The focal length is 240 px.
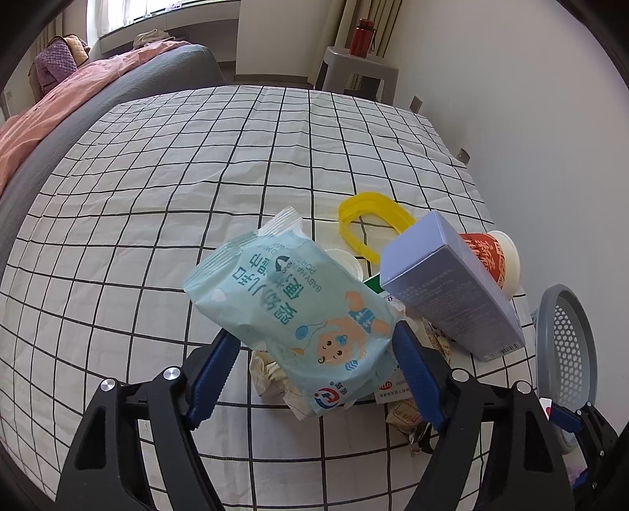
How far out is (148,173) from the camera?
215mm

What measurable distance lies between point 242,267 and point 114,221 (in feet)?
0.650

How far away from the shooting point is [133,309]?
0.480 feet

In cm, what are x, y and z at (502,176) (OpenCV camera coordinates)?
(57.6, -28.4, 54.1)

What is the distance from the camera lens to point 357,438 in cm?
13.3

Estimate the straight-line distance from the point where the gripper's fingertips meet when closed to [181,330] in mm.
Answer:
96

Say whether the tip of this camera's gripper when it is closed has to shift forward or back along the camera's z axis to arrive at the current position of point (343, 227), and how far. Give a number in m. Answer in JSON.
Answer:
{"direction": "forward", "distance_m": 0.069}

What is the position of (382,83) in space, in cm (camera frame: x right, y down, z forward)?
(27.2, -75.9, 74.8)

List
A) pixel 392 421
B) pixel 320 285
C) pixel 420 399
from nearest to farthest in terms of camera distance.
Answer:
pixel 420 399 → pixel 320 285 → pixel 392 421

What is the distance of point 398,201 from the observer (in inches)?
9.86

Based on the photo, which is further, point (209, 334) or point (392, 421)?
point (209, 334)

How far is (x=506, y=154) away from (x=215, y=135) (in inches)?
30.61

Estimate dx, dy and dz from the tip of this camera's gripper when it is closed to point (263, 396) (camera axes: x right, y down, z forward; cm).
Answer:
(-3.3, 4.7, 0.6)

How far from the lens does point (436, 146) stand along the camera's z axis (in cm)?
35.3

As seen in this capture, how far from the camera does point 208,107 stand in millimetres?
307

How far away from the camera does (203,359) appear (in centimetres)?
7.9

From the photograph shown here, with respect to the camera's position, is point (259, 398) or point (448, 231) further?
point (259, 398)

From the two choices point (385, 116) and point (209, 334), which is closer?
point (209, 334)

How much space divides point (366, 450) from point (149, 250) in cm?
23.0

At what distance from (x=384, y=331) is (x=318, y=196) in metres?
0.164

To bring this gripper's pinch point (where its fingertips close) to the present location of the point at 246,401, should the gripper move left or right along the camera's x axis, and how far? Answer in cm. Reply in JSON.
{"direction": "left", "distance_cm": 4.4}

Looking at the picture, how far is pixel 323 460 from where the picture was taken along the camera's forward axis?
12.2cm

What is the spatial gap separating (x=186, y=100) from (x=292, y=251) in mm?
440

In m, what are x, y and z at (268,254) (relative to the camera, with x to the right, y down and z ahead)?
(-0.019, -0.006, 0.097)

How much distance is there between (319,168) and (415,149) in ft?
0.609

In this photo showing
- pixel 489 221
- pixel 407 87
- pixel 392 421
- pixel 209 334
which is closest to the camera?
pixel 392 421

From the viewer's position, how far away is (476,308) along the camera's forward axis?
0.118m
